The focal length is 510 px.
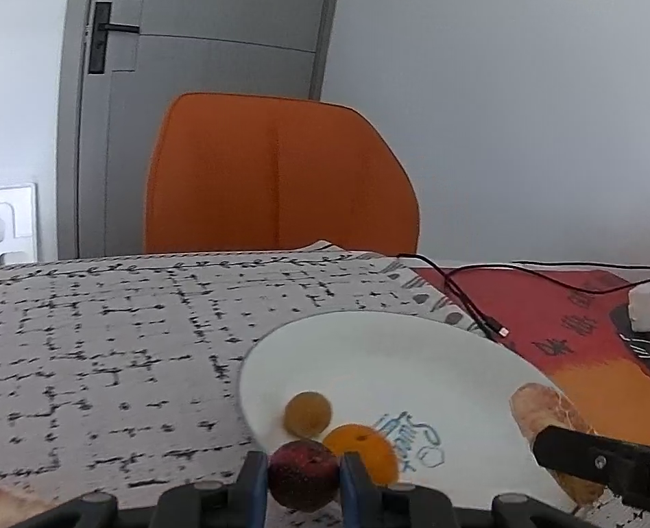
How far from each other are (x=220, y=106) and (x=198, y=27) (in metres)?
0.93

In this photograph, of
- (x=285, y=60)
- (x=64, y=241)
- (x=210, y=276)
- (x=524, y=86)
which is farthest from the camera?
(x=285, y=60)

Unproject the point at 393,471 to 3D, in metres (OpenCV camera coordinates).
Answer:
(0.032, 0.094, 0.219)

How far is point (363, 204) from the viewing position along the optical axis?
2.797 feet

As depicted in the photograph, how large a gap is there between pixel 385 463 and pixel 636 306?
1.583ft

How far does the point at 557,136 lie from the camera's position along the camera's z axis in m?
0.92

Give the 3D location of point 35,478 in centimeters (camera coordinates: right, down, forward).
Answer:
(-14.2, 10.0, 20.4)

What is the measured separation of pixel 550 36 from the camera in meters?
0.90

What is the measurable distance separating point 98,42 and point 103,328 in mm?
1356

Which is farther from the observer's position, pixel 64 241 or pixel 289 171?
pixel 64 241

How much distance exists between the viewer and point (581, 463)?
0.16m

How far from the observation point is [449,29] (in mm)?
1171

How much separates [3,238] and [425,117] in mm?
1313

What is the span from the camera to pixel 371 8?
1.45 meters

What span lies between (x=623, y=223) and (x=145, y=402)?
0.83m

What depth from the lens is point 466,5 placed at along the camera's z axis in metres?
1.10

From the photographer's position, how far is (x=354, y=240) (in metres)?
0.85

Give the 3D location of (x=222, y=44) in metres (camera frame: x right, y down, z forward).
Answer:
(-0.323, -0.728, 1.540)

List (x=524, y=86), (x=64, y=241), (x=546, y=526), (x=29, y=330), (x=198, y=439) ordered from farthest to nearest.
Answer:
(x=64, y=241) > (x=524, y=86) > (x=29, y=330) > (x=198, y=439) > (x=546, y=526)

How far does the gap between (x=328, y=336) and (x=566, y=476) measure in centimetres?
18.5

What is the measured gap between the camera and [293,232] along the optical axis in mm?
830

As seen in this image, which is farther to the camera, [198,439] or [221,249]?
[221,249]

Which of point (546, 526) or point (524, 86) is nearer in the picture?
point (546, 526)
